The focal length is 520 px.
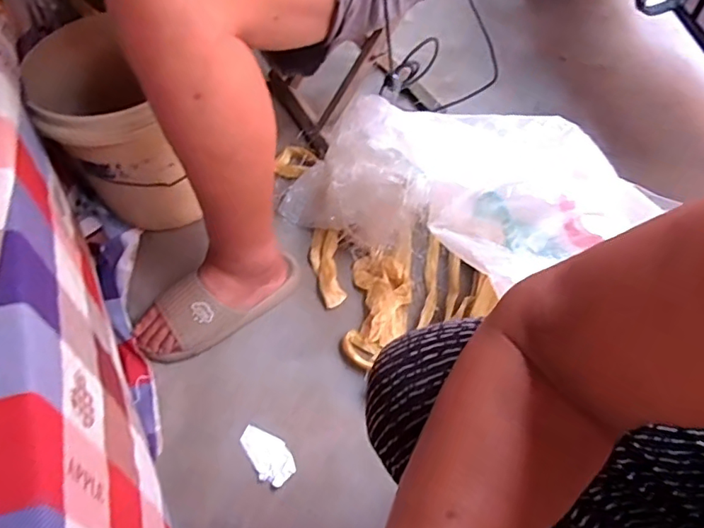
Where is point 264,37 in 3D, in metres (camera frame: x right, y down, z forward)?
(-0.097, -0.252, 0.578)

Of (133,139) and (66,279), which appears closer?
(66,279)

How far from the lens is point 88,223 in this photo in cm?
87.8

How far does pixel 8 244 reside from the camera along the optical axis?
0.432m

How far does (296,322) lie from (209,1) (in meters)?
0.466

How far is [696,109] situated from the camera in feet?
3.490

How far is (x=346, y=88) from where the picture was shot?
0.945 m

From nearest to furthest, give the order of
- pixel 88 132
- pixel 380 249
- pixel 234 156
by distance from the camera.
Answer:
1. pixel 234 156
2. pixel 88 132
3. pixel 380 249

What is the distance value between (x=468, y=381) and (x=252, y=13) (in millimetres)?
437

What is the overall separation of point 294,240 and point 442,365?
1.938 ft

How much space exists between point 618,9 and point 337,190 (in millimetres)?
963

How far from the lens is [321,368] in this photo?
0.751 metres

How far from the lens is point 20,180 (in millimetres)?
490

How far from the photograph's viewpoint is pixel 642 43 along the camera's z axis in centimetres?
118.6

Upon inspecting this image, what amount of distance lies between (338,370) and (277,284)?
0.159 m

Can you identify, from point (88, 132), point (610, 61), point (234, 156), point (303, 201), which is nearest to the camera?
point (234, 156)

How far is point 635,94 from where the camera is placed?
1093 millimetres

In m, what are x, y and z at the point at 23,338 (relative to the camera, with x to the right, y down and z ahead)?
(-0.247, 0.056, 0.391)

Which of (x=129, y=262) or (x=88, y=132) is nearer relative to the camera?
(x=88, y=132)

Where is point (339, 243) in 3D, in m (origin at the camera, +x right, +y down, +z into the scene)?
(-0.020, -0.033, 0.838)

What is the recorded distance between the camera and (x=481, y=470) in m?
0.230

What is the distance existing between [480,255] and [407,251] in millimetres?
143

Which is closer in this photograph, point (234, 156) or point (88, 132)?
point (234, 156)
